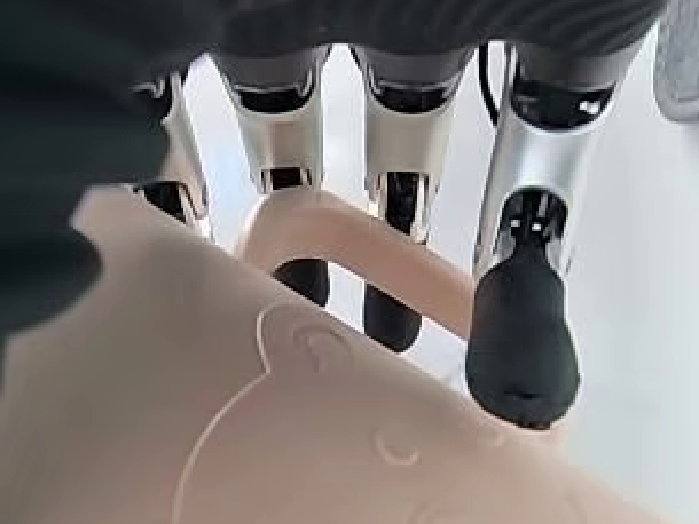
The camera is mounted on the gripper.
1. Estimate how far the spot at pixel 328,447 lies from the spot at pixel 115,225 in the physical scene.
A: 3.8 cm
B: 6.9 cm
A: 3.8 cm
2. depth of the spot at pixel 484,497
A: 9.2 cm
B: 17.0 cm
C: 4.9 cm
A: 9.2 cm
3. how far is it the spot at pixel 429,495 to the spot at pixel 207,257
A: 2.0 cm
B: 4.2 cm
B: 4.2 cm
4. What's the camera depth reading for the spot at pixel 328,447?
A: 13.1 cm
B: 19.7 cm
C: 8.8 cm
C: 8.8 cm
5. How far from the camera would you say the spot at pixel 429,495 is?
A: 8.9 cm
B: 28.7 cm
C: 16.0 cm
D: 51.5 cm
A: 8.9 cm
